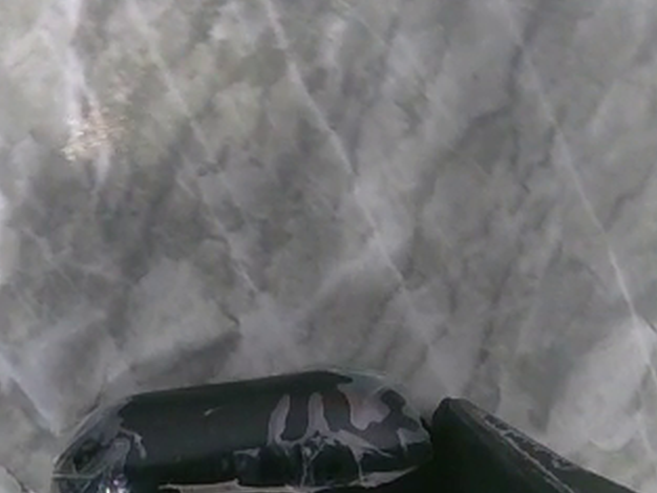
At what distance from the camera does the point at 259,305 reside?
5.76 inches

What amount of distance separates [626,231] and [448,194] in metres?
0.03

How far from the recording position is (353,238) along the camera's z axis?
5.73 inches

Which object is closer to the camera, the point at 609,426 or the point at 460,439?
the point at 460,439

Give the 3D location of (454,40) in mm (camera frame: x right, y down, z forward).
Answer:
(20, -33, 141)

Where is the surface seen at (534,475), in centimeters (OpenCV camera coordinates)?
(2.6, 2.9, 10.6)

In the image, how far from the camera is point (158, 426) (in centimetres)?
12.8

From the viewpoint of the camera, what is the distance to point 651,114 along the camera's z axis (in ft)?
0.48

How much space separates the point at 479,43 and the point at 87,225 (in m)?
0.07

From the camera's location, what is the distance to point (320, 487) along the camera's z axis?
12.5 centimetres

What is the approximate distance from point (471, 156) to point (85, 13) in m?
0.07

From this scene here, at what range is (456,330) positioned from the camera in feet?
0.49

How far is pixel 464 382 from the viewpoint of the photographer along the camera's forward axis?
0.15 meters

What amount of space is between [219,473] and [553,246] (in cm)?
7.1

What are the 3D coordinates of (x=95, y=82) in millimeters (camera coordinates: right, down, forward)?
(-39, -27, 136)

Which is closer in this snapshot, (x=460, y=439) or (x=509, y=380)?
(x=460, y=439)

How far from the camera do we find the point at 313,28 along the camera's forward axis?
0.14 m

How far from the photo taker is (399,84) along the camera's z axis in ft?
0.46

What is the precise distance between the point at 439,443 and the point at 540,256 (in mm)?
37

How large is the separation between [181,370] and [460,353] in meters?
0.05
